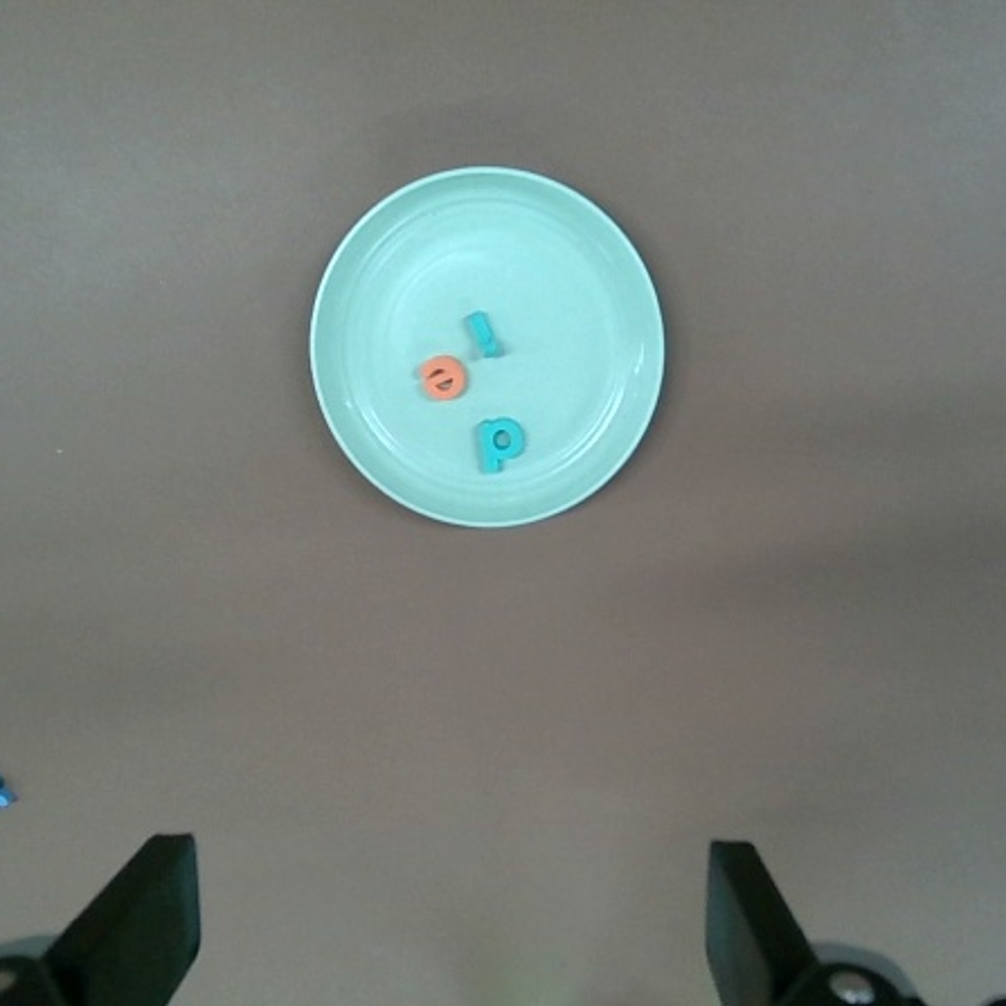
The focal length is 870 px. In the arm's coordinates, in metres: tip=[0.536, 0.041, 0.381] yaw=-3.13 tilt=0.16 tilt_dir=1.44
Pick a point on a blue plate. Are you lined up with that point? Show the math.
Blue plate: pixel (505, 246)
Where the gripper would land: (508, 471)
Gap right in the picture ≈ 0.000 m
Gap up in the picture ≈ 0.130 m
Picture right, in the arm's axes = (cos(yaw), sin(yaw)) = (cos(-3.13), sin(-3.13)) = (-1.000, -0.012)
Picture up, in the arm's axes = (-sin(yaw), cos(yaw)) = (0.012, -1.000)
Move = gap right × picture right + gap up × picture up = 0.000 × (-1.000, -0.012) + 0.130 × (0.012, -1.000) = (0.002, -0.130) m
Goal = tip + move = (0.536, 0.041) + (0.002, -0.130) = (0.538, -0.089) m
Distance to move = √(0.002² + (-0.130)²) = 0.130 m
Lined up (within 0.02 m)? 0.130 ≥ 0.02, so no
